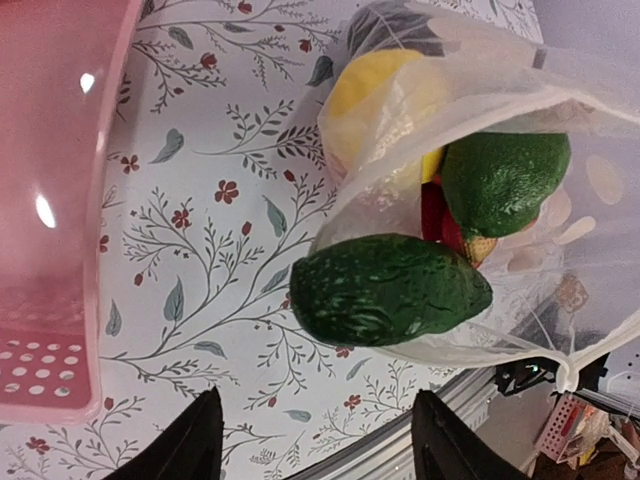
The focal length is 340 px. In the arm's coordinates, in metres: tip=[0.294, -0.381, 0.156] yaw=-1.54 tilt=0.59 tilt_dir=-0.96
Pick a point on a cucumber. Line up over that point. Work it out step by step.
Cucumber: at (387, 289)
Where the gripper would land: (209, 285)
Error right in the image ≈ 0.025 m
Error up in the image ≈ 0.034 m
Image right, in the arm's axes = (cos(yaw), sin(yaw)) = (cos(-1.54), sin(-1.54)) = (0.031, -1.000)
Image up, in the arm's axes = (-sin(yaw), cos(yaw)) = (1.000, 0.031)
Move = error right × image right + error up × image up = 0.025 × (0.031, -1.000) + 0.034 × (1.000, 0.031) = (0.035, -0.024) m
New position = tip + move = (0.294, -0.381) + (0.035, -0.024) = (0.329, -0.405) m
Length of the move = √(0.035² + (-0.024)²) = 0.042 m
Already lined up (within 0.02 m)? 0.042 ≥ 0.02, so no
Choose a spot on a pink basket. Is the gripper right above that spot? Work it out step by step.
Pink basket: at (63, 47)
Where the gripper would land: (209, 285)
Error right in the image ≈ -0.103 m
Error up in the image ≈ 0.164 m
Image right, in the arm's axes = (cos(yaw), sin(yaw)) = (cos(-1.54), sin(-1.54)) = (0.031, -1.000)
Image up, in the arm's axes = (-sin(yaw), cos(yaw)) = (1.000, 0.031)
Move = error right × image right + error up × image up = -0.103 × (0.031, -1.000) + 0.164 × (1.000, 0.031) = (0.161, 0.108) m
New position = tip + move = (0.294, -0.381) + (0.161, 0.108) = (0.455, -0.273) m
Length of the move = √(0.161² + 0.108²) = 0.194 m
Lined up (within 0.02 m)? 0.194 ≥ 0.02, so no
